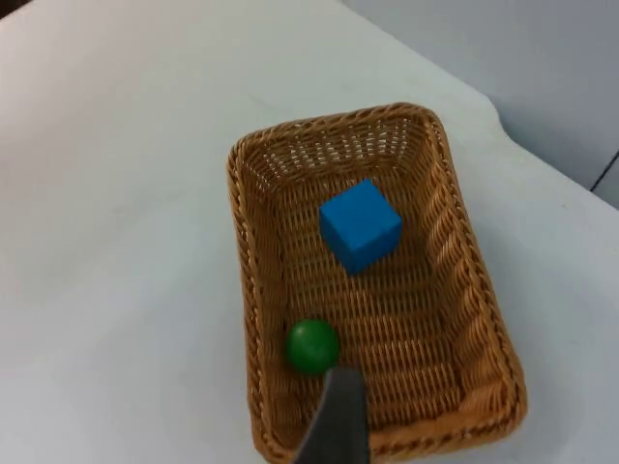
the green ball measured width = 42 millimetres.
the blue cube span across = 60 millimetres.
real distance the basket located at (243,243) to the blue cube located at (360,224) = 96 millimetres.
